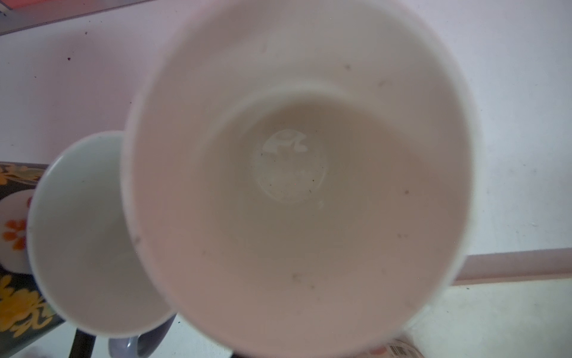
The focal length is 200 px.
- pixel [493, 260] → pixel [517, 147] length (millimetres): 88
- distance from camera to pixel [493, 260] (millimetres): 160
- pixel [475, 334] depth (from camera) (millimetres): 161
